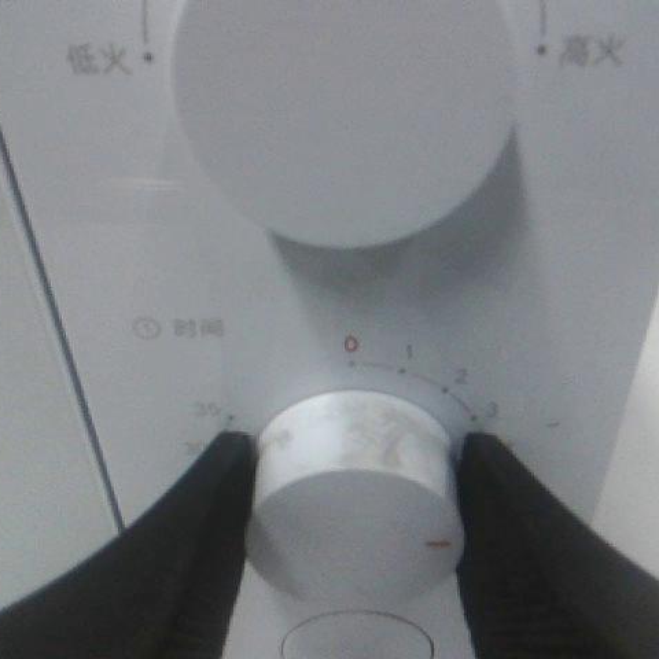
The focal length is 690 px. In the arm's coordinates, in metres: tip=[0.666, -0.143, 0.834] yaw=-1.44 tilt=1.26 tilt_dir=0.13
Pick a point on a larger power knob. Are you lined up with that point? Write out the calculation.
Larger power knob: at (343, 110)
Spot straight below the gripper: (354, 483)
Offset right in the image ≈ -0.003 m
Offset up in the image ≈ -0.008 m, ignoring height (the point only appears above the landing spot because of the viewpoint)
Image right, in the arm's axes = (cos(yaw), sin(yaw)) = (cos(-1.44), sin(-1.44)) = (0.130, -0.991)
Image up, in the arm's axes = (-sin(yaw), cos(yaw)) = (0.991, 0.130)
Move = offset right × image right + offset up × image up = -0.003 × (0.130, -0.991) + (-0.008) × (0.991, 0.130) = (-0.008, 0.002) m
New position = tip + move = (0.666, -0.143) + (-0.008, 0.002) = (0.658, -0.141) m
Distance to move = √((-0.008)² + 0.002²) = 0.008 m
Lined up (within 0.02 m)? 0.008 < 0.02, so yes
